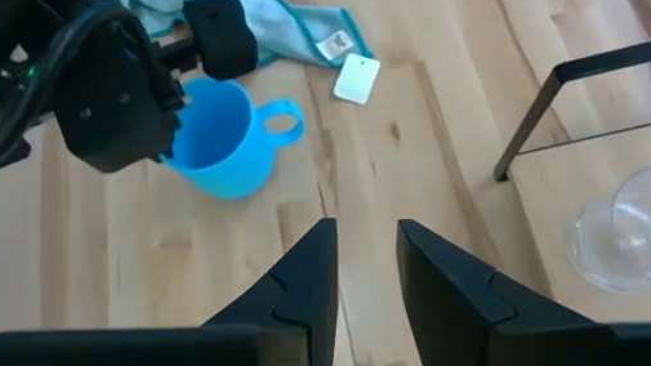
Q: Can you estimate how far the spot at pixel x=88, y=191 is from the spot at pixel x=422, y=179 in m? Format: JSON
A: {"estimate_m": 0.345}
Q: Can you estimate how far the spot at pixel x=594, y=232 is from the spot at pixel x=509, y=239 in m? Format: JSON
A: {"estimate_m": 0.068}
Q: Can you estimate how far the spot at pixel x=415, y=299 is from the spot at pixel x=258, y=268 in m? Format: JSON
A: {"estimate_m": 0.314}
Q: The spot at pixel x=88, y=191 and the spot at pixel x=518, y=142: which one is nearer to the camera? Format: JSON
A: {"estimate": "spot at pixel x=518, y=142"}
